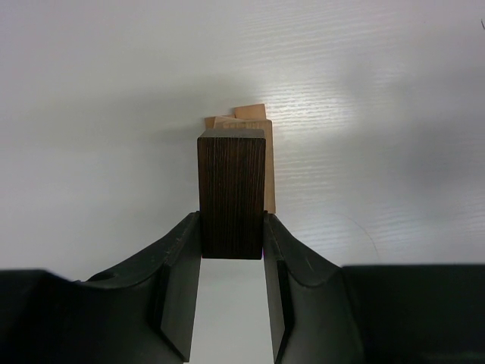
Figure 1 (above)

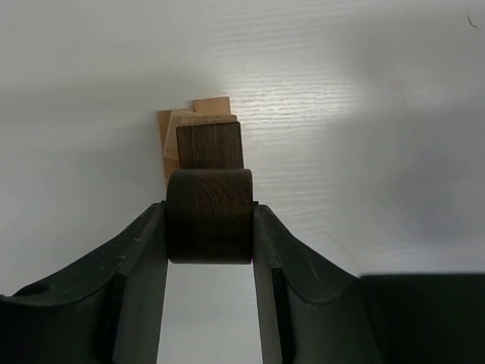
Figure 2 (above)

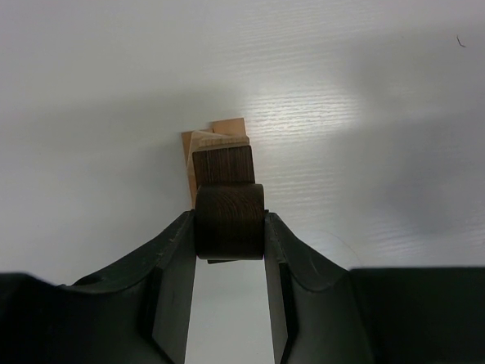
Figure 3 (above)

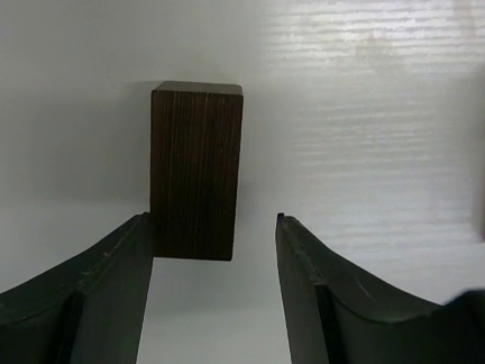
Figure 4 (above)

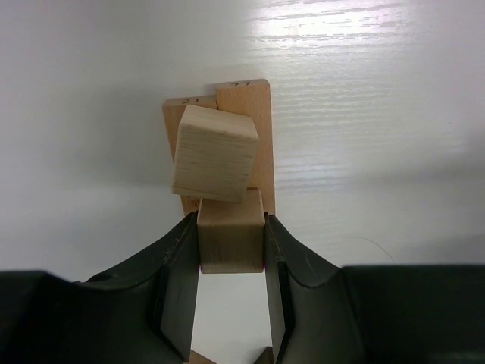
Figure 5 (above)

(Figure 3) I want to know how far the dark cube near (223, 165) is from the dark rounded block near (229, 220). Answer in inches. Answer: 1.2 inches
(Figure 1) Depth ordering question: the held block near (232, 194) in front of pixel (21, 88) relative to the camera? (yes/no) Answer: Yes
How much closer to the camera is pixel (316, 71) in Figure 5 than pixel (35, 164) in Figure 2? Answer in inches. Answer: 5.3 inches
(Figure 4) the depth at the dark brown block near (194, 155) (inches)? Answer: 5.4 inches
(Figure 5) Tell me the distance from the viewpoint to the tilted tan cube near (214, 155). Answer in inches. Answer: 4.4 inches
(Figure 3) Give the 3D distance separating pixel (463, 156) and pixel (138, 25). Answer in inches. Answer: 11.3 inches
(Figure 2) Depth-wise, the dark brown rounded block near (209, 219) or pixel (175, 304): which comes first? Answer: The dark brown rounded block near (209, 219)
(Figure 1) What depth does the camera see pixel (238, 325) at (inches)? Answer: 11.5 inches
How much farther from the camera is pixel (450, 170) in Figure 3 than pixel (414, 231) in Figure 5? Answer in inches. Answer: 3.0 inches
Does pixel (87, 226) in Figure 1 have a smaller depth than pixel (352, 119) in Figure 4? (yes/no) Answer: No
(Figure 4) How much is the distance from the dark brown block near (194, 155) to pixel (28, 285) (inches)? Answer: 2.5 inches
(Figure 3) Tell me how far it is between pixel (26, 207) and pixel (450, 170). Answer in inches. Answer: 14.1 inches
